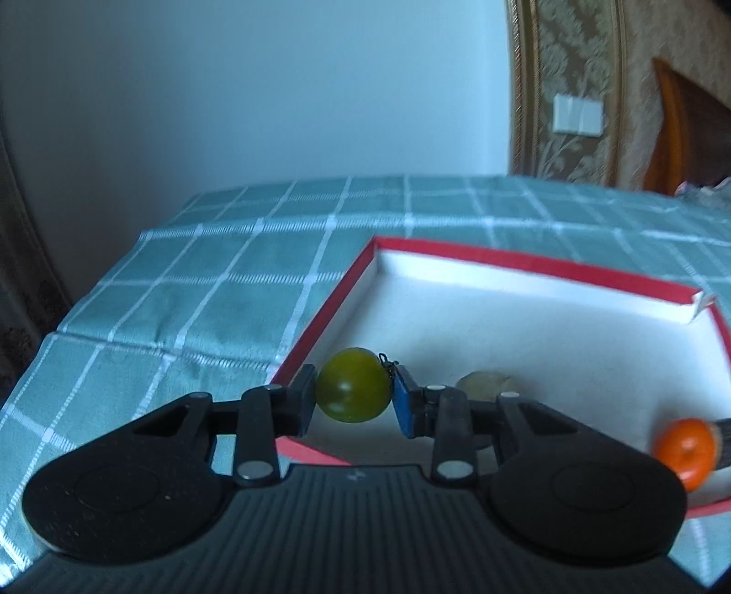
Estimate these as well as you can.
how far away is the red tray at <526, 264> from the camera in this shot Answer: The estimated depth of the red tray at <526, 264> from the camera is 9.7 in.
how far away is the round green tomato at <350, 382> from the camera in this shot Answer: The estimated depth of the round green tomato at <350, 382> from the camera is 4.9 in.
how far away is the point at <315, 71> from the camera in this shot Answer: The estimated depth of the point at <315, 71> from the camera is 23.1 in.
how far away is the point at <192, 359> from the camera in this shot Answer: The estimated depth of the point at <192, 359> from the camera is 9.1 in.
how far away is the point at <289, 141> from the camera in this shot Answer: The estimated depth of the point at <289, 141> from the camera is 26.1 in.
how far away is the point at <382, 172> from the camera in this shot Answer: The estimated depth of the point at <382, 172> from the camera is 28.7 in.
